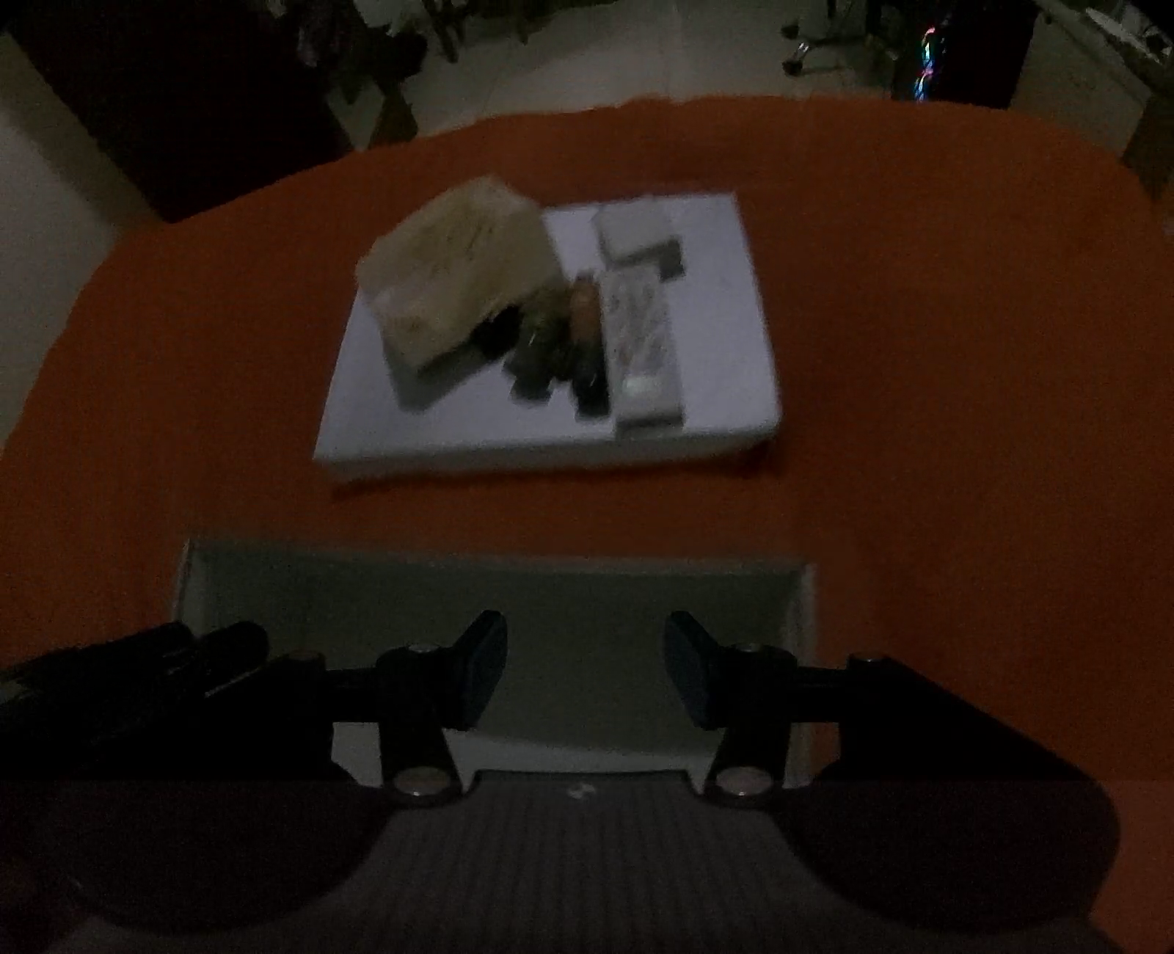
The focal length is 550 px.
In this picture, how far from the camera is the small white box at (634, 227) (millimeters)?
Around 389mm.
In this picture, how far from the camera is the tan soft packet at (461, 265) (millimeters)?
Around 354mm.
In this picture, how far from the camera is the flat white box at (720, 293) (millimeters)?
Around 382mm.
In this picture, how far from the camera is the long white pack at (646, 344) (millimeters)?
Around 360mm.
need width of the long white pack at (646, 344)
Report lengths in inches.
Best guess: 1.8in.
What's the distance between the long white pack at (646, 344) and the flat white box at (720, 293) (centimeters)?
Around 8.0cm.
